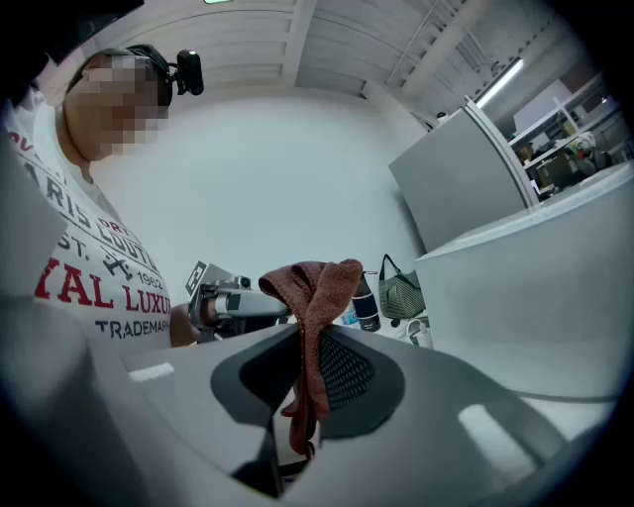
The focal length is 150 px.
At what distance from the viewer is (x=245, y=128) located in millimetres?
737

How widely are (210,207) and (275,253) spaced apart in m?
0.371

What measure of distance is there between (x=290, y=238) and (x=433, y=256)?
52.2 cm

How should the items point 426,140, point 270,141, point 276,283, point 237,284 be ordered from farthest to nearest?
1. point 270,141
2. point 426,140
3. point 237,284
4. point 276,283

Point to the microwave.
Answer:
(534,288)

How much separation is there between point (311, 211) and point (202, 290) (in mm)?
583

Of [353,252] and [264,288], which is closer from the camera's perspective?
[264,288]

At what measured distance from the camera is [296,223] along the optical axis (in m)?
0.656

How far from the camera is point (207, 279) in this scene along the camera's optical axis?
0.194 meters

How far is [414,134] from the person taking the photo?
3.244 feet

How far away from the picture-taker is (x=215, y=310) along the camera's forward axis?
0.171m

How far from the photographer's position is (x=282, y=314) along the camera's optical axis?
0.153m

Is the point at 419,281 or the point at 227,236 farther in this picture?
the point at 227,236

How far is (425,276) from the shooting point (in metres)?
0.238

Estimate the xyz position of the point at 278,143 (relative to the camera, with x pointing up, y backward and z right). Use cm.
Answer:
(63.7, -75.7, -22.2)

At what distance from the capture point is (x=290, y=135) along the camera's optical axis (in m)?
0.798

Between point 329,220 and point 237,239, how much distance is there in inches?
16.49

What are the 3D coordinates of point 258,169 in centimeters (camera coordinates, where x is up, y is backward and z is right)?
(41.4, -67.9, -29.8)

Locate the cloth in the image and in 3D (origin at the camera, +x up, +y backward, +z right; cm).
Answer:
[312,288], at (-2.7, -10.6, -0.3)
